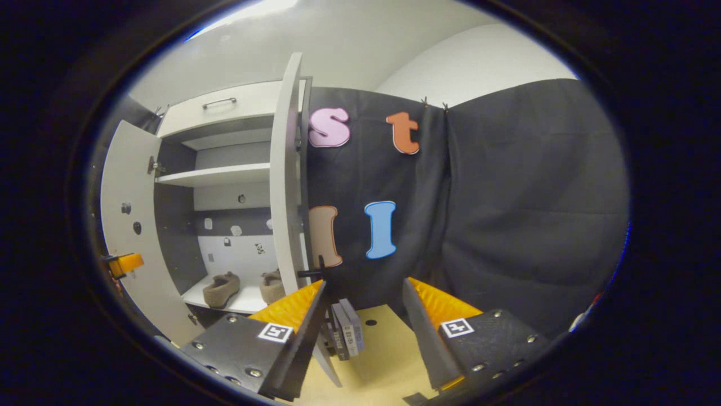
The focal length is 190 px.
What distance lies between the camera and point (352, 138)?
772 millimetres

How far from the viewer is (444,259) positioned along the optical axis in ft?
2.969

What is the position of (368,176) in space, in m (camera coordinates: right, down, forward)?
(0.032, -0.157, 0.796)

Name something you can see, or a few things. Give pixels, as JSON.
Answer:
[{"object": "yellow floor", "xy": [383, 355]}]

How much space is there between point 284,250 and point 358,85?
2.950 meters

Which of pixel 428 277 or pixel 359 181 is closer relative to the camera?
pixel 359 181

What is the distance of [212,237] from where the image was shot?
0.552 metres

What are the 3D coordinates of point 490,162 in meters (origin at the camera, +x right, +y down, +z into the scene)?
(0.628, -0.245, 0.692)

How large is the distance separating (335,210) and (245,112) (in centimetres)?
55.3

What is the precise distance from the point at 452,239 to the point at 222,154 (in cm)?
117.2

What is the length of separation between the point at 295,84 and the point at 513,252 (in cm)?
92.3

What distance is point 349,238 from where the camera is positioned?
0.796m

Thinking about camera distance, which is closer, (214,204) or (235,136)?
(235,136)

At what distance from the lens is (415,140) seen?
0.874 metres

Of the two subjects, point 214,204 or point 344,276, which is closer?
point 214,204

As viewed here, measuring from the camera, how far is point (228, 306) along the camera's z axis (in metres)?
0.375

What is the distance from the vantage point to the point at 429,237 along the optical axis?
35.82 inches

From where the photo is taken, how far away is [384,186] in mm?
825
